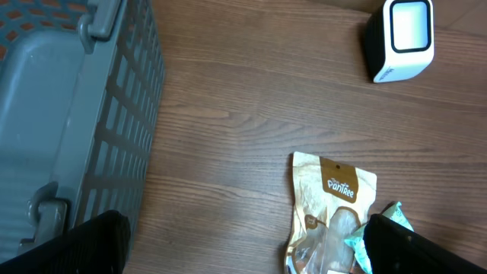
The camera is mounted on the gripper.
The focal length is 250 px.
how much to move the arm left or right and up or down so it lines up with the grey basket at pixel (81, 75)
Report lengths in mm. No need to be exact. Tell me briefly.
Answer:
Roughly 96 millimetres left and 41 millimetres up.
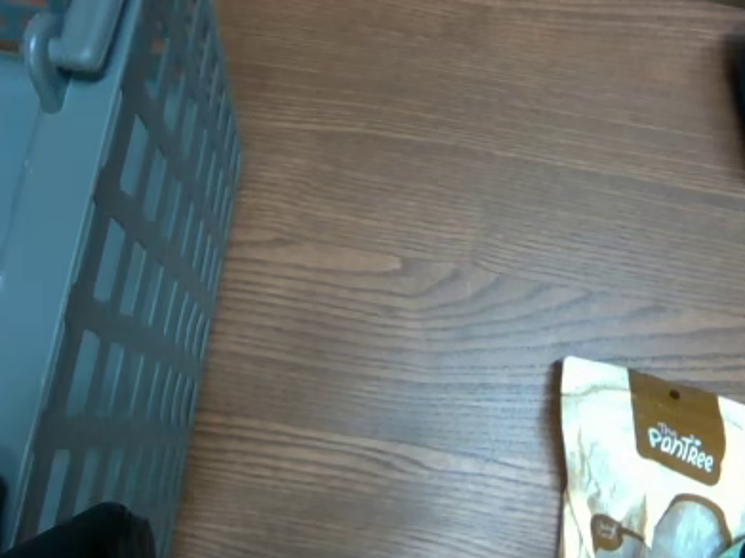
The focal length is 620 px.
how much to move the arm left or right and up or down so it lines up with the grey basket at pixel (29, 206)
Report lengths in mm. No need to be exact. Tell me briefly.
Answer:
Roughly 104 millimetres left and 30 millimetres up.
